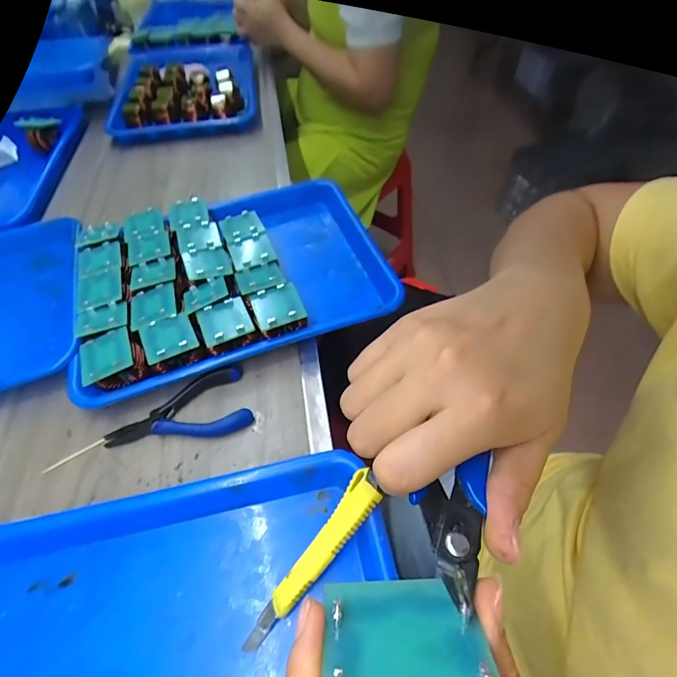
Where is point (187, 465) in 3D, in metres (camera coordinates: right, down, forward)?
(-0.130, 0.109, 0.342)

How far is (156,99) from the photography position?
70.9 cm

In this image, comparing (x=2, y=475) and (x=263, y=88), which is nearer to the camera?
(x=2, y=475)

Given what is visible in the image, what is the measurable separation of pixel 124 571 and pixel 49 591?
0.175ft

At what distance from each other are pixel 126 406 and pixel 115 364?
0.174ft

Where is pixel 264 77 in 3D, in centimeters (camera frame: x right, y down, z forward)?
(-16.7, -59.3, 90.1)

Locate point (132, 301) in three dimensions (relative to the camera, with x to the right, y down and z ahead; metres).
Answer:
(-0.206, -0.037, 0.397)

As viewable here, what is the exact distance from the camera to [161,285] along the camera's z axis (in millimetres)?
399

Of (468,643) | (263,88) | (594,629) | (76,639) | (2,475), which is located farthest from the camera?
(263,88)

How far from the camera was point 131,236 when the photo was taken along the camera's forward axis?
0.455 metres

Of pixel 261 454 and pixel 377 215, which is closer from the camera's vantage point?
pixel 261 454

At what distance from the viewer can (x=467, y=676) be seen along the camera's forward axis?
0.103m

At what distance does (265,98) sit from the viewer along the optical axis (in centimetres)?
81.6

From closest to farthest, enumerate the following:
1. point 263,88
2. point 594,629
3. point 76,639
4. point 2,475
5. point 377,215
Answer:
point 594,629
point 76,639
point 2,475
point 263,88
point 377,215

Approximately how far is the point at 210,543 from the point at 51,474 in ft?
0.521

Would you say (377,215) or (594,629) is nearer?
(594,629)

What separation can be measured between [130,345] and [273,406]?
14.2 cm

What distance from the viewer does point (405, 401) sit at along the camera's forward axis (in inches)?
5.91

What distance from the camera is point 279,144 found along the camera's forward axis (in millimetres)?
680

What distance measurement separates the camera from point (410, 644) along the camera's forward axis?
4.37 inches

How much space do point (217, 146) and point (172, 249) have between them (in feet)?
1.121

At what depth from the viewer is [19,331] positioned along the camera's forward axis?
0.440 meters
